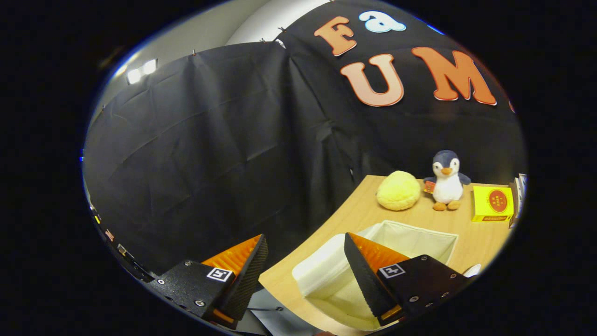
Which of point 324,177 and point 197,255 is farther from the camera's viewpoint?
point 324,177

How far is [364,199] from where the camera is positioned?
0.62 m

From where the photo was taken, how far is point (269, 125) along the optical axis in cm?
77.5

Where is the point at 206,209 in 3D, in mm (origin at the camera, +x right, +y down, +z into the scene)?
(-481, 200, 638)

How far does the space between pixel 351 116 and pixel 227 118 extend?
69.4 centimetres

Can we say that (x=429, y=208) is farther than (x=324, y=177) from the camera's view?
No

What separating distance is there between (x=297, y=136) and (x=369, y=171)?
53.5 centimetres

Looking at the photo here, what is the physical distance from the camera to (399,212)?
0.46 m

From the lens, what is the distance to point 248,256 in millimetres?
94

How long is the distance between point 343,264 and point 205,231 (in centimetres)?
72.6

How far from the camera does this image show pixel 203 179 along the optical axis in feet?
2.04

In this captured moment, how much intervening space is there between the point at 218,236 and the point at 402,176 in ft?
3.01

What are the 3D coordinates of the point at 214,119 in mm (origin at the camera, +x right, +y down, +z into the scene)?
(-434, -308, 612)

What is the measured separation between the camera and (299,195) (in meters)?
0.94

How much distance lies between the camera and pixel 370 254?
94mm

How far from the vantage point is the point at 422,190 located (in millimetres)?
496

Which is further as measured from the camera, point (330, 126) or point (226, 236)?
point (330, 126)
